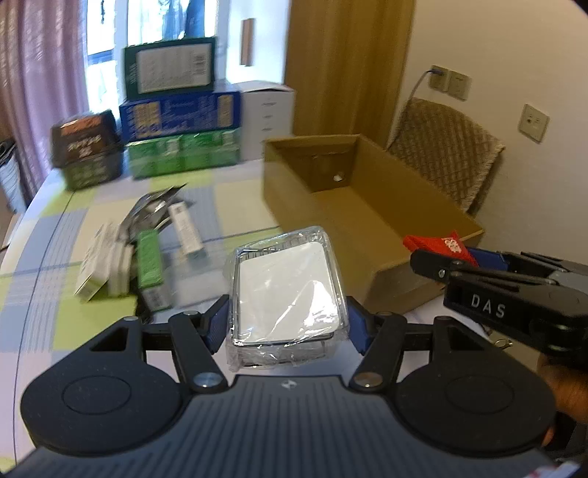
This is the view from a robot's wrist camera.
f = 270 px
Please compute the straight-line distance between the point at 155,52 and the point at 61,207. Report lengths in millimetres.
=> Looks like 406 mm.
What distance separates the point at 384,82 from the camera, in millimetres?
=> The point at 384,82 sits about 887 mm away.
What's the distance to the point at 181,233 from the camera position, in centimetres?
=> Somewhere near 40.4 cm.
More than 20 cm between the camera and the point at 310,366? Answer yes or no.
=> yes
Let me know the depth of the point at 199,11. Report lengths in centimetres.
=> 160.2 cm or so.
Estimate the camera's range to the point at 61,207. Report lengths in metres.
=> Close to 0.474 m.
